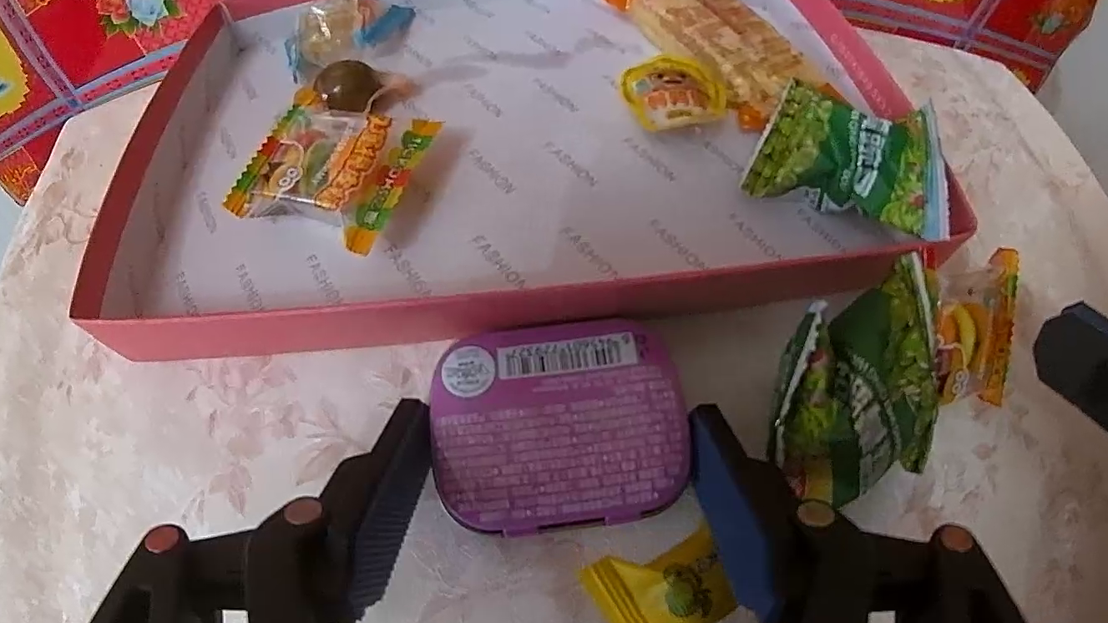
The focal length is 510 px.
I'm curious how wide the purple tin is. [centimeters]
5.7 centimeters.
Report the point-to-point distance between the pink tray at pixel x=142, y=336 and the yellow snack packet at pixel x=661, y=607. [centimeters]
15.0 centimeters.
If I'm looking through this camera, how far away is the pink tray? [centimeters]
10.9 centimeters.
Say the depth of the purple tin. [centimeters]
10.8 centimeters.
